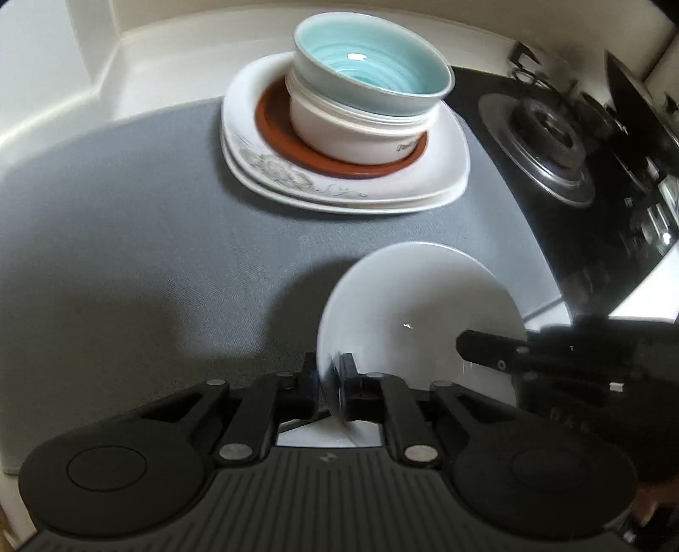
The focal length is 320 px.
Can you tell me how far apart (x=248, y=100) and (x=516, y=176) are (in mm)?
278

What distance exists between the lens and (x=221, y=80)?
28.2cm

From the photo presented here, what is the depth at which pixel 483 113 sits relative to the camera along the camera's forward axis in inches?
12.69

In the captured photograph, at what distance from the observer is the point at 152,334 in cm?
17.3

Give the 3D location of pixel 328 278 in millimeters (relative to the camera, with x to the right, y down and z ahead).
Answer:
(-2, -3, 205)

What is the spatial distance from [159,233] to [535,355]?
0.795ft

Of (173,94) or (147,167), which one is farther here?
(173,94)

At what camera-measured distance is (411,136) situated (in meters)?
0.206

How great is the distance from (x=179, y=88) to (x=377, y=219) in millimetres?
267

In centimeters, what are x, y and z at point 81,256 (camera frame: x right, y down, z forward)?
(-18.6, -1.9, 17.9)

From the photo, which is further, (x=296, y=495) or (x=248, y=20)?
(x=248, y=20)

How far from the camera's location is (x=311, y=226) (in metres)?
0.218

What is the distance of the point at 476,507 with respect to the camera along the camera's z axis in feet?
0.132

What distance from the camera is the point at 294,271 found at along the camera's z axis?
20.4cm

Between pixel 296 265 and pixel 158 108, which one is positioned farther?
pixel 158 108

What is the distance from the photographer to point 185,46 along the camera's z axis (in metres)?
0.290

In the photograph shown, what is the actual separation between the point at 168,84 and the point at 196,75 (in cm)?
3.5

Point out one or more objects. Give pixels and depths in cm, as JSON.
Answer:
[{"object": "brown saucer", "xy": [276, 123], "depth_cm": 22.6}, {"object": "teal bowl", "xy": [374, 71], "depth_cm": 22.3}, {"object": "grey mat", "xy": [127, 234], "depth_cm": 19.3}, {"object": "plain white bowl", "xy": [416, 306], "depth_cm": 17.0}]
